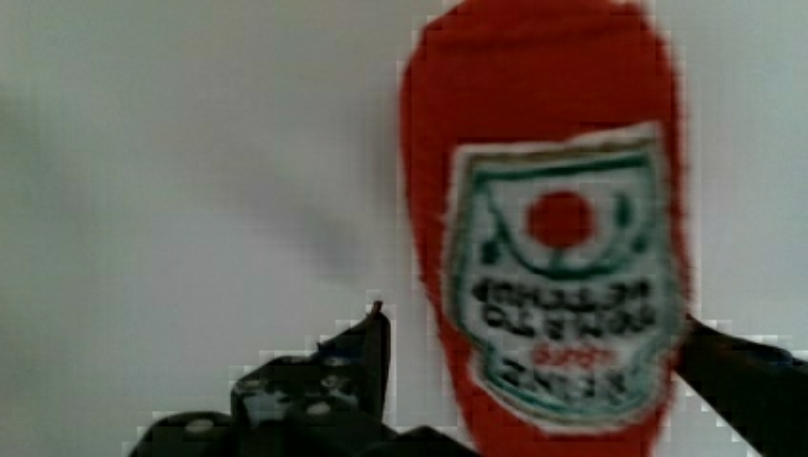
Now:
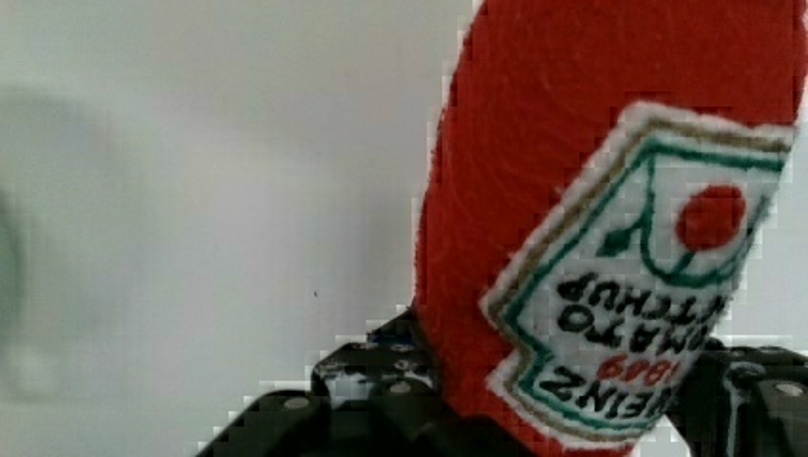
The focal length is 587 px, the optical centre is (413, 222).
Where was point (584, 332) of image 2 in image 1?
moved
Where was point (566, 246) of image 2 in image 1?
moved
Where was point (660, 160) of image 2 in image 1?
moved
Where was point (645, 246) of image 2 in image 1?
moved
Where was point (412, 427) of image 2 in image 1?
on the gripper
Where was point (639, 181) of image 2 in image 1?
moved
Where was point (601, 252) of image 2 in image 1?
moved
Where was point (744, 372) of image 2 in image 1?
on the gripper
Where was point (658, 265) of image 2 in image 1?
moved
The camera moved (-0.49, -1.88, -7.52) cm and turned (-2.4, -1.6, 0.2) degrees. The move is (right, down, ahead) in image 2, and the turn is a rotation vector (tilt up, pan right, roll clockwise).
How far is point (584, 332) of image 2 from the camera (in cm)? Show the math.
Same point in image 1: it moved, so can't triangulate
Estimated depth ≈ 10.8 cm
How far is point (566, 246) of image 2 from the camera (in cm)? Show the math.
Same point in image 1: it moved, so can't triangulate
Estimated depth ≈ 10.0 cm
